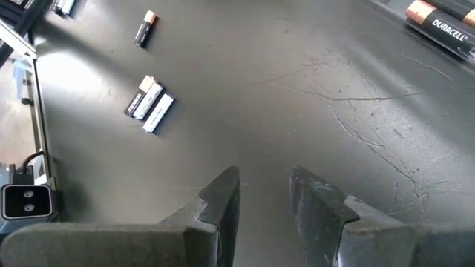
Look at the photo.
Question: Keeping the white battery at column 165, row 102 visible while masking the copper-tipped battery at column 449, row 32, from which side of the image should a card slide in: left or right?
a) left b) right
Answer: b

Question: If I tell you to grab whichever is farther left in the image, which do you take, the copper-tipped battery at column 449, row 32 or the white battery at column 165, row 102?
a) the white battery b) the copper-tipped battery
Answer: a

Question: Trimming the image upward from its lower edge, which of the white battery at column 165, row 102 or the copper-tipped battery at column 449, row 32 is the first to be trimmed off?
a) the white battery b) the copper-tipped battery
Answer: a

